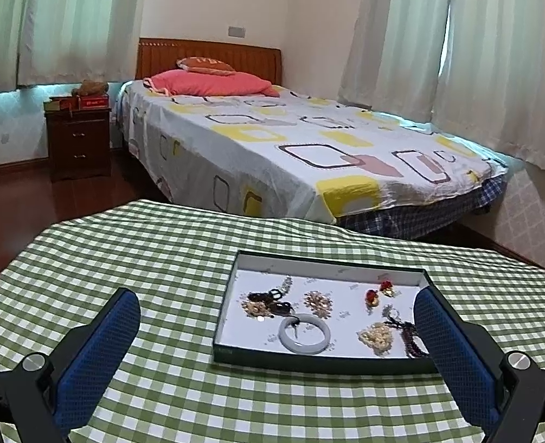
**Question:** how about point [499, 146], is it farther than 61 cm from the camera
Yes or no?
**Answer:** yes

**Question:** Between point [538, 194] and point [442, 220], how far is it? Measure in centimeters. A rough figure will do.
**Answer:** 79 cm

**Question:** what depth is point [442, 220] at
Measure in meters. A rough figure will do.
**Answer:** 1.24 m or so.

